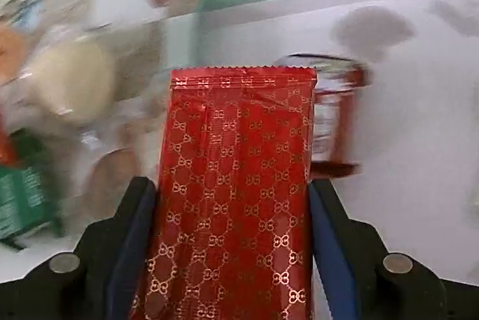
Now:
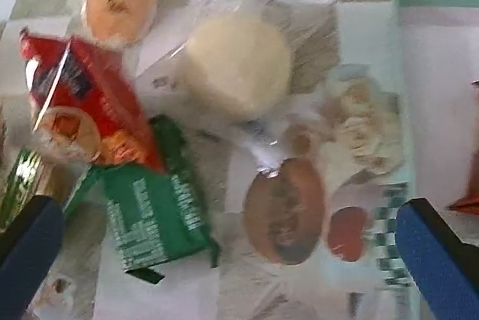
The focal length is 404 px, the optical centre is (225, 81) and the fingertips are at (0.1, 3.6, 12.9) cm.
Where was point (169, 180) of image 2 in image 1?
[22, 172]
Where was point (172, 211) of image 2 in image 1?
[23, 194]
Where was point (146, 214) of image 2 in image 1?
[8, 199]
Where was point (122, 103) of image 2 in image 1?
out of view
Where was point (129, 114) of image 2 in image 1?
out of view
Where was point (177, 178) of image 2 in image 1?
[29, 170]
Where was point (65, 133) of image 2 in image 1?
out of view
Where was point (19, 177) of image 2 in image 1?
out of view
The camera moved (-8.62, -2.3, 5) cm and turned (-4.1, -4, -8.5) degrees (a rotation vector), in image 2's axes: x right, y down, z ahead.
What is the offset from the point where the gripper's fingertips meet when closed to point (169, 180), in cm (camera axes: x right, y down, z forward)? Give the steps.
In image 1: (22, 172)
Lens distortion: too large to triangulate
Depth by eye ≈ 17.7 cm
Right of the camera = (x - centre x) * depth / focal length = (169 - 225) * 17.7 / 404 = -2.5 cm
Down from the camera = (y - centre y) * depth / focal length = (180 - 81) * 17.7 / 404 = 4.3 cm
Offset = (right, down, depth) - fingertips = (-2.5, 4.3, 17.7) - (0.1, 3.6, 12.9) = (-2.6, 0.7, 4.8) cm
Between the fingers? no
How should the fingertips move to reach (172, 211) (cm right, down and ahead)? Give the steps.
In image 1: (23, 194)
Lens distortion: too large to triangulate
Depth by eye ≈ 16.8 cm
Right of the camera ≈ -2.3 cm
Down from the camera ≈ 5.6 cm
Offset = (right, down, depth) - fingertips = (-2.3, 5.6, 16.8) - (0.1, 3.6, 12.9) = (-2.4, 2.0, 3.9) cm
Between the fingers? no
